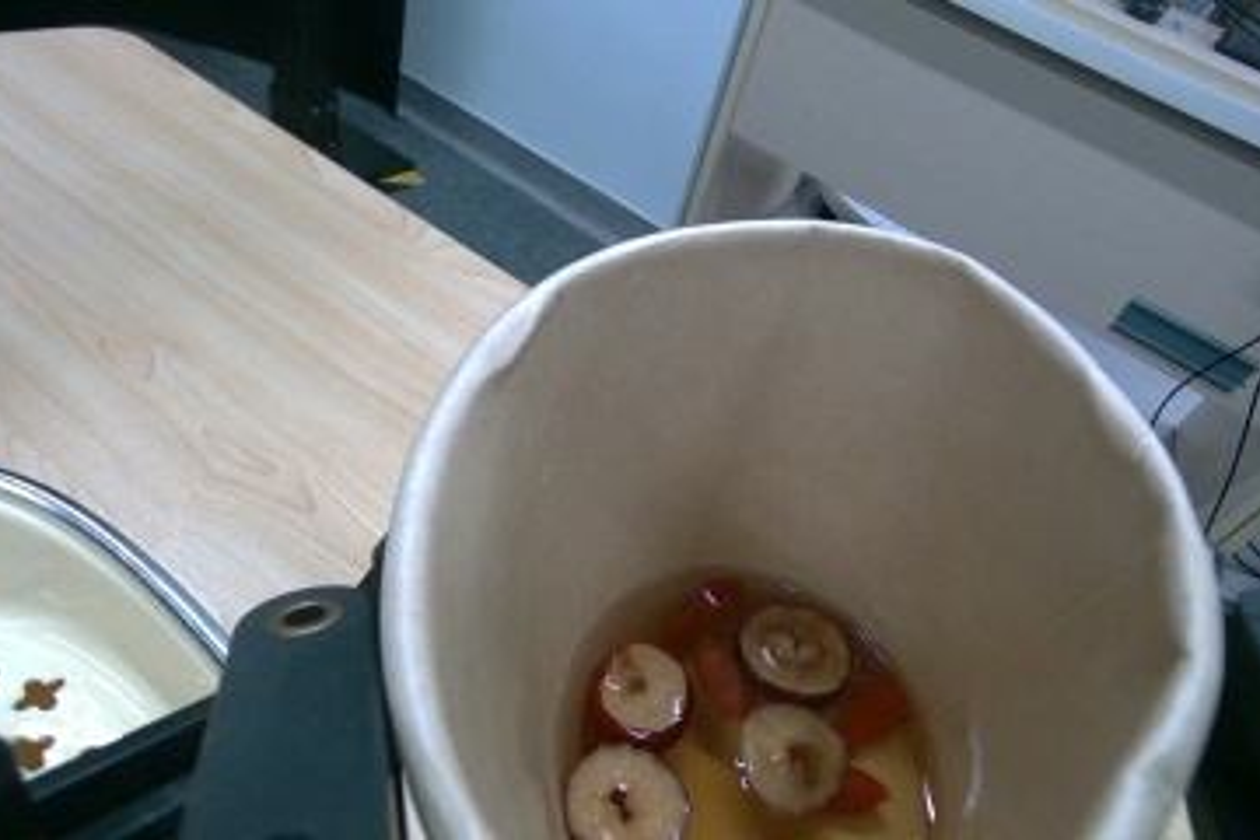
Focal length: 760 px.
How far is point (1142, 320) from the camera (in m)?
1.220
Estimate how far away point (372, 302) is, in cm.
39.6
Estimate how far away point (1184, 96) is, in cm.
103.7
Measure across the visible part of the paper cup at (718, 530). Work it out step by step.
True size ~ 7.4 cm
Edges: (390, 530), (1198, 530)
Size in pixels = 1198 - 390 = 808 px
